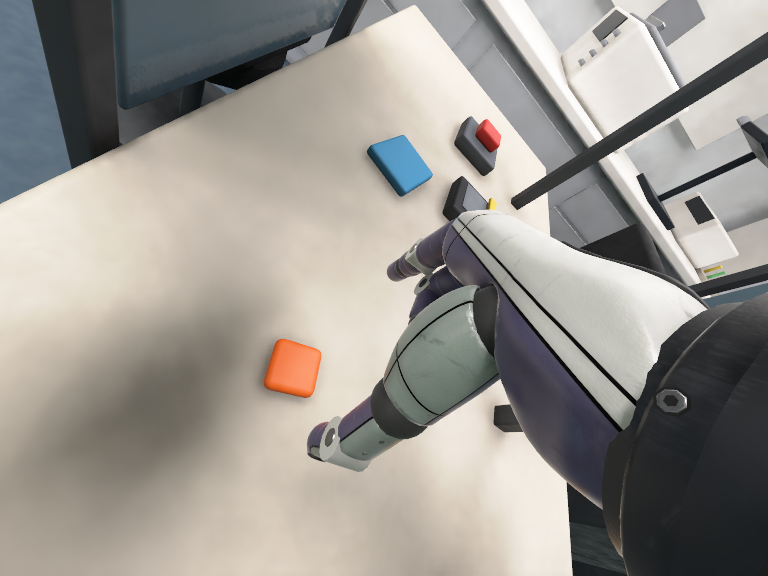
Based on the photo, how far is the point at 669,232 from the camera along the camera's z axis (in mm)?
1966

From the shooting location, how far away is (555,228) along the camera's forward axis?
1.912m

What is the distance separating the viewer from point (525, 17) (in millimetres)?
1541

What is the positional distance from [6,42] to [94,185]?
1347 millimetres

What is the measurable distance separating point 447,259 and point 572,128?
6.109 ft

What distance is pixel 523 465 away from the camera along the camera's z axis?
1.351 feet

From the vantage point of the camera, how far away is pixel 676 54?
6.518ft

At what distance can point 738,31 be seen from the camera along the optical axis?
1839mm

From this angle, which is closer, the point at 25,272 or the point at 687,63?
the point at 25,272

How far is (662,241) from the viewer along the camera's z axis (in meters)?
1.733

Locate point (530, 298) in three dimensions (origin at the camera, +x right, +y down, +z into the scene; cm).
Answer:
(3.3, 0.2, 6.7)

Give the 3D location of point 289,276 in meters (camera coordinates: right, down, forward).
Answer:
(-0.096, -0.012, 0.304)

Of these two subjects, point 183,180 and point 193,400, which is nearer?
point 193,400

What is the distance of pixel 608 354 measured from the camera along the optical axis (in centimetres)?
5.1

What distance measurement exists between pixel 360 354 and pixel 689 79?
3128 mm

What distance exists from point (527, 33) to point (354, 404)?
175.0 cm

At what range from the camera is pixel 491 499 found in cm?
35.4

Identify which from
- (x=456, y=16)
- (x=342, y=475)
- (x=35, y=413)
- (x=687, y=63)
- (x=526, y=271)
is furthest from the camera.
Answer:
(x=687, y=63)

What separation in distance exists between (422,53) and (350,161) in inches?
22.43

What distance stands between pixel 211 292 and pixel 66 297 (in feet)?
0.279

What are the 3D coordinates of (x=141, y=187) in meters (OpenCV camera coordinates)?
(-0.205, -0.085, 0.251)

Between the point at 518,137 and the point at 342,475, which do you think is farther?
the point at 518,137

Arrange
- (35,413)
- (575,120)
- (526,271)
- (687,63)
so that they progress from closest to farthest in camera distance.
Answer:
(526,271) < (35,413) < (575,120) < (687,63)
